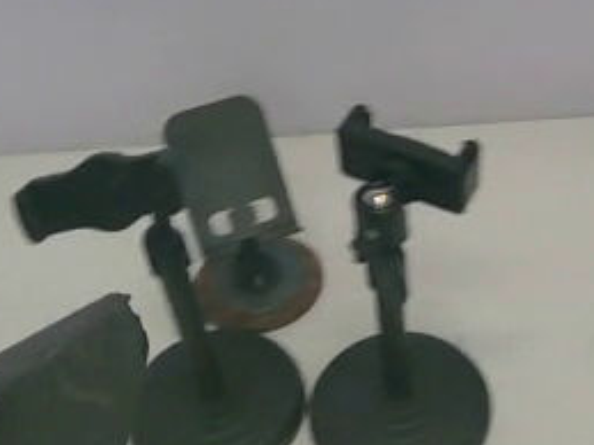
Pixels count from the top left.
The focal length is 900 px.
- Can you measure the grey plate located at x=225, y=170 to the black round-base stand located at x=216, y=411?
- ~6.0 inches
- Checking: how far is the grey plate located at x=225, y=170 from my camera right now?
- ~23.2 inches
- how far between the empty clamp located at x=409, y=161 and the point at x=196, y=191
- ~7.6 inches
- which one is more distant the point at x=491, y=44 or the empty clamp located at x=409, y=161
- The point at x=491, y=44
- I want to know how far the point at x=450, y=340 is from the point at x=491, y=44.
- ~10.1 inches
